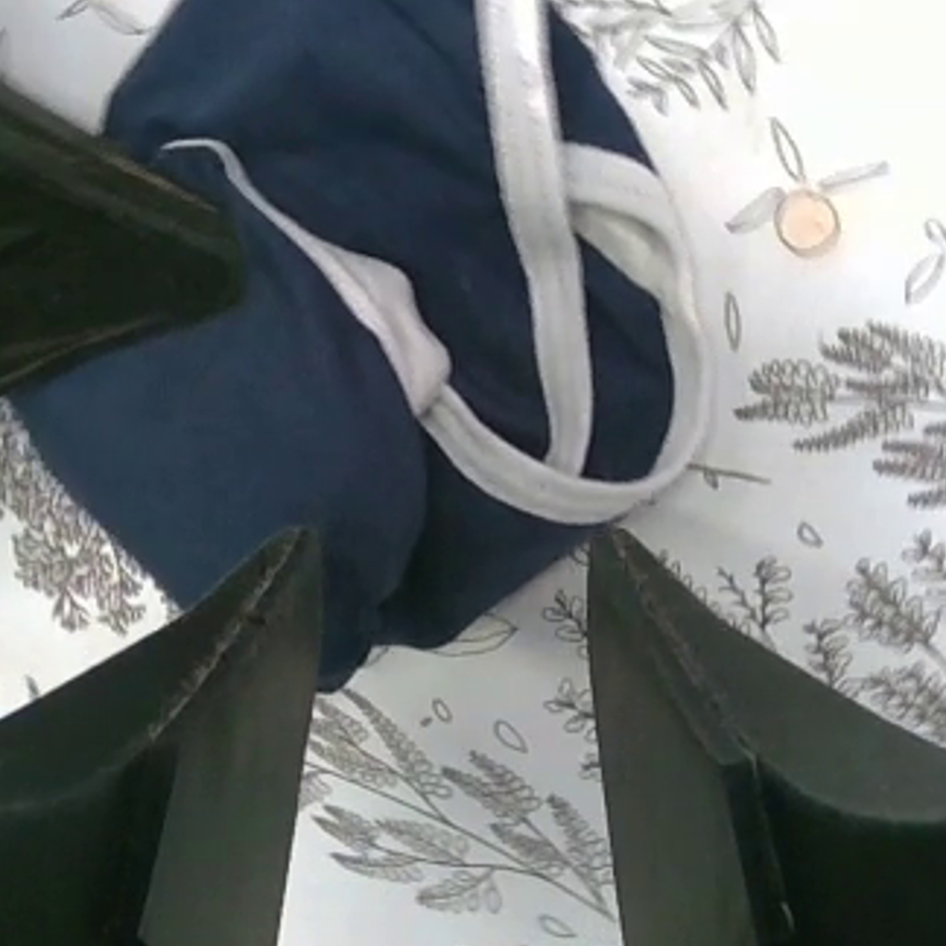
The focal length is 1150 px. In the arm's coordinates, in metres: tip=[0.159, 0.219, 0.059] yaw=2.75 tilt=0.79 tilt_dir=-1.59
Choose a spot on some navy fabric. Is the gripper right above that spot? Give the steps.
Navy fabric: pixel (316, 48)
Spot straight below the gripper: (531, 500)
Offset right in the picture ≈ -0.036 m
Offset up in the picture ≈ 0.071 m
Picture right, in the arm's axes = (cos(yaw), sin(yaw)) = (cos(2.75), sin(2.75)) = (-0.924, 0.382)
Picture up, in the arm's axes = (-sin(yaw), cos(yaw)) = (-0.382, -0.924)
Move = offset right × picture right + offset up × picture up = -0.036 × (-0.924, 0.382) + 0.071 × (-0.382, -0.924) = (0.006, -0.079) m
Target = tip + move = (0.159, 0.219) + (0.006, -0.079) = (0.165, 0.140) m
Length of the move = √(0.006² + (-0.079)²) = 0.079 m
Lined up (within 0.02 m)? 0.079 ≥ 0.02, so no
